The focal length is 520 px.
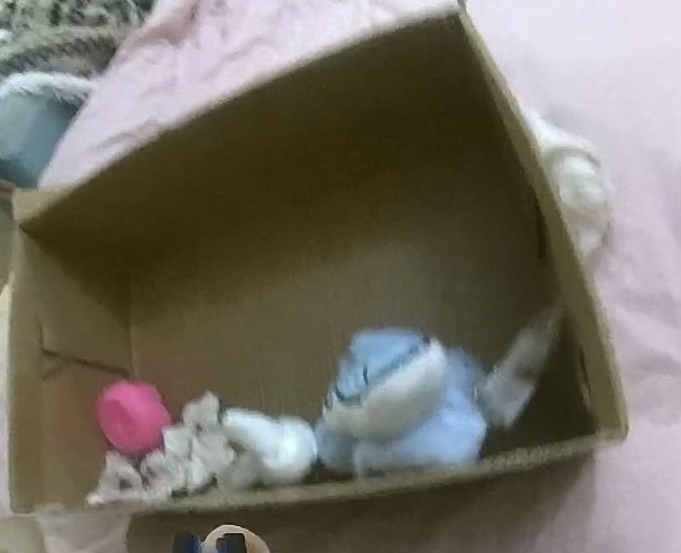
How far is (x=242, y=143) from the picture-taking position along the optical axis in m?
0.270

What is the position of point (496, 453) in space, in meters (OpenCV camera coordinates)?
(0.076, 0.077, 0.227)

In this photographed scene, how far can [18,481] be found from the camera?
0.219 m

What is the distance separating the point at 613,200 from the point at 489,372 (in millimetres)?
146

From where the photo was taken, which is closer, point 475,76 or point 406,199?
point 475,76

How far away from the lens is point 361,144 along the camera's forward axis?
0.285m

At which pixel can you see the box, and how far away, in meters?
(296,187), 0.313 meters

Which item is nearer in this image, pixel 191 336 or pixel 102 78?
pixel 191 336

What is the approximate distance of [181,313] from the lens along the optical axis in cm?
33.8

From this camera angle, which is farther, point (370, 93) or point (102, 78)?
point (102, 78)

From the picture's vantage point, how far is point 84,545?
0.272 m

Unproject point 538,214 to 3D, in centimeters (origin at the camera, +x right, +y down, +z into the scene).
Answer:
(8.7, -3.1, 21.8)

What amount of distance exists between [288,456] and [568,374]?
139 millimetres

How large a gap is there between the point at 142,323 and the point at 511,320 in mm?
244

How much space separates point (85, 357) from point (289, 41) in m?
0.607

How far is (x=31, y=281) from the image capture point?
0.917ft

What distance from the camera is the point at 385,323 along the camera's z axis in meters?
0.280

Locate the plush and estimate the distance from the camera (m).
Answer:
(398, 407), 0.190 m

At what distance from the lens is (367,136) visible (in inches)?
11.03
